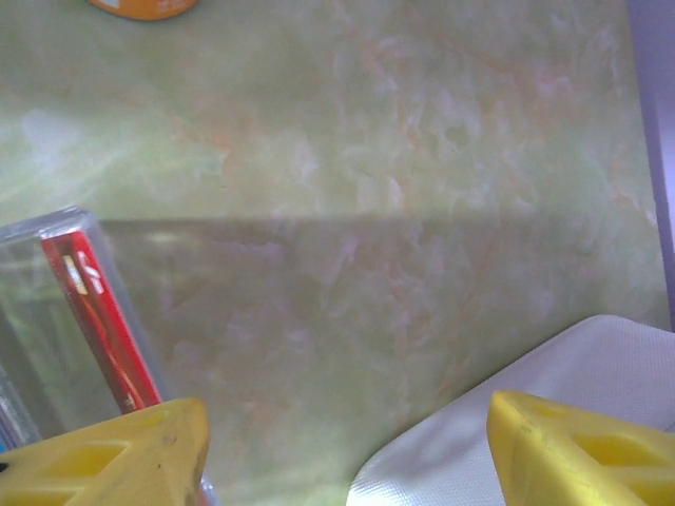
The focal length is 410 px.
Depth of the surface at column 439, row 403 minus depth of the surface at column 275, row 129 in inches? Number only.

2.1

depth of the surface at column 269, row 357
Answer in inches. Number only.

6.9

How far is the surface at column 621, row 104 from where the picture was taken in inches? Number only.

9.8

Along the camera's depth axis, how much farther is the surface at column 324, row 443 than the surface at column 124, row 434 in inches? Number only.

4.7

i need the depth for the surface at column 270, row 17
Answer in inches. Number only.

6.2

